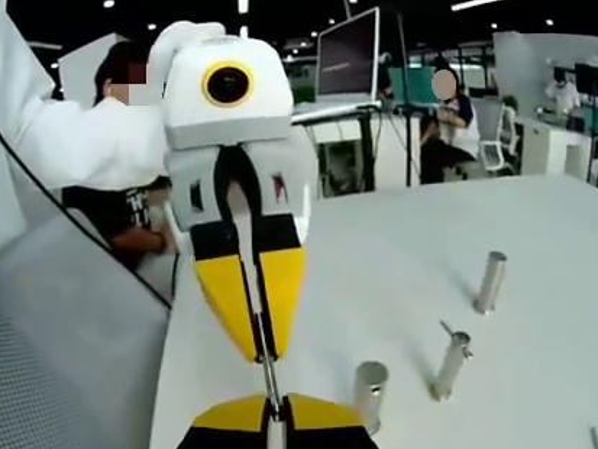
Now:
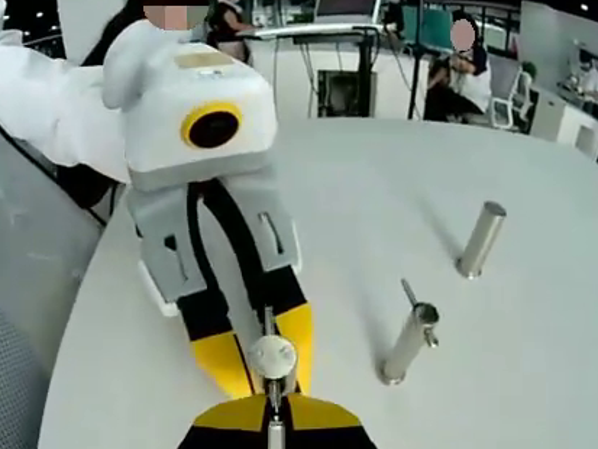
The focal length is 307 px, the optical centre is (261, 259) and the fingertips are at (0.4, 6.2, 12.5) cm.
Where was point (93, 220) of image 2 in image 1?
[162, 307]
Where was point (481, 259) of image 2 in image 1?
[493, 297]
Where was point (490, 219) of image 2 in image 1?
[495, 264]
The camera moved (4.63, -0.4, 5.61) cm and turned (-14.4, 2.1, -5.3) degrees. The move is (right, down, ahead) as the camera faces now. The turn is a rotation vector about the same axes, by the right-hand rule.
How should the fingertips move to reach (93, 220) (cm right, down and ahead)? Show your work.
Same point in image 1: (162, 307)
Lens distortion: too large to triangulate
Depth by eye ≈ 29.1 cm
Right of the camera ≈ -17.9 cm
Down from the camera ≈ -4.1 cm
Offset = (right, down, depth) − fingertips = (-17.9, -4.1, 29.1) − (0.4, 6.2, 12.5) = (-18.3, -10.3, 16.6) cm
Between the fingers? no
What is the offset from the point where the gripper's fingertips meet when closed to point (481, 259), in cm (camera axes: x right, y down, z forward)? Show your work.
Same point in image 1: (493, 297)
Lens distortion: too large to triangulate
Depth by eye ≈ 19.7 cm
Right of the camera ≈ 17.4 cm
Down from the camera ≈ 0.0 cm
Offset = (right, down, depth) − fingertips = (17.4, 0.0, 19.7) − (0.4, 6.2, 12.5) = (17.0, -6.2, 7.2) cm
Between the fingers? no
